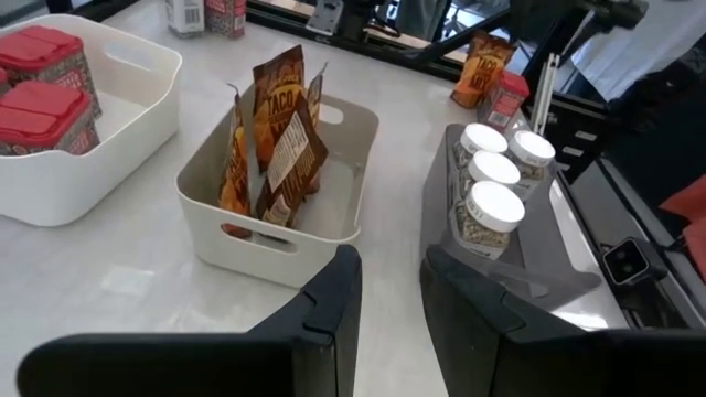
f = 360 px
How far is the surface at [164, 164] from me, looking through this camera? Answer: It's roughly 36.7 centimetres from the lens.
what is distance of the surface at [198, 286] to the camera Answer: 28.8 centimetres.
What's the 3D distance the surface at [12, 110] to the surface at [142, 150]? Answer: About 10.5 centimetres apart.
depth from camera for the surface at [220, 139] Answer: The camera is 30.8 centimetres from the surface at [220, 139].
